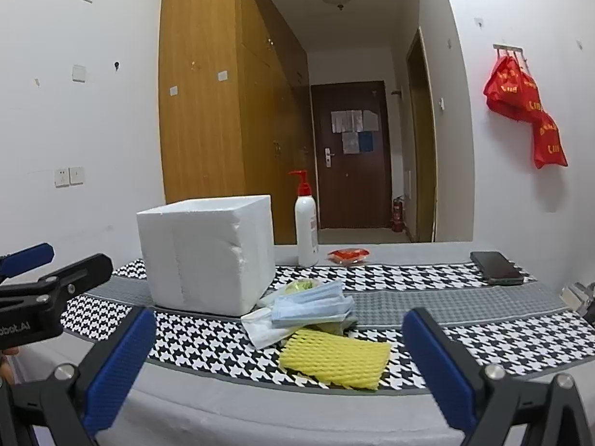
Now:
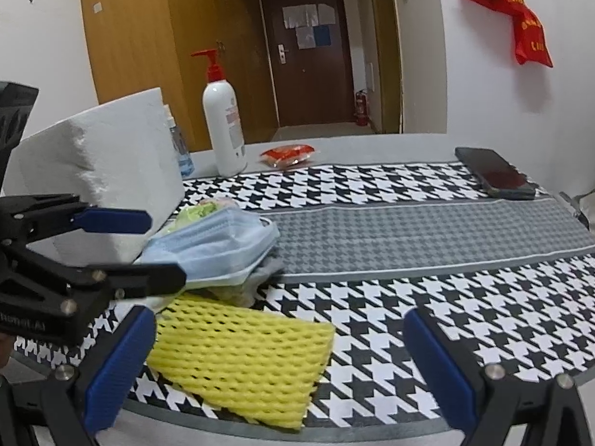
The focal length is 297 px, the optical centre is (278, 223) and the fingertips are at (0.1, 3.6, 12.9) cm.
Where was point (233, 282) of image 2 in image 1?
[338, 319]
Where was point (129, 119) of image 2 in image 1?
[256, 216]
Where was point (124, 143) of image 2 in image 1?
[254, 233]
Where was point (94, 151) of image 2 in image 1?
[241, 235]
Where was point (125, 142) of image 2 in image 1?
[254, 232]
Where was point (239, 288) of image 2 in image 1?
[340, 324]
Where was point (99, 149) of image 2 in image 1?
[243, 233]
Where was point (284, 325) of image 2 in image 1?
[364, 343]
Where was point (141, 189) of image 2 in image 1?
[258, 265]
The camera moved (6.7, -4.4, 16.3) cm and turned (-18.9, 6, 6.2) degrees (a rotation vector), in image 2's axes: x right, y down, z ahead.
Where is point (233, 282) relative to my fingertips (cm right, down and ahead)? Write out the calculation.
Match in image 1: (338, 319)
Lens distortion: too large to triangulate
Estimated depth ≈ 18.4 cm
Right of the camera = (x - centre x) × depth / focal length = (233 - 278) × 18.4 / 297 = -2.8 cm
Down from the camera = (y - centre y) × depth / focal length = (282 - 223) × 18.4 / 297 = 3.7 cm
Offset = (right, down, depth) - fingertips = (-2.8, 3.7, 18.4) - (0.1, 3.6, 12.9) = (-2.9, 0.1, 5.5) cm
Between the fingers? no
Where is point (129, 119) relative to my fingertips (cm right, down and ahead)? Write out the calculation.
Match in image 1: (256, 216)
Lens distortion: too large to triangulate
Estimated depth ≈ 27.5 cm
Right of the camera ≈ -16.0 cm
Down from the camera ≈ -11.2 cm
Offset = (right, down, depth) - fingertips = (-16.0, -11.2, 27.5) - (0.1, 3.6, 12.9) = (-16.1, -14.8, 14.6) cm
Between the fingers? no
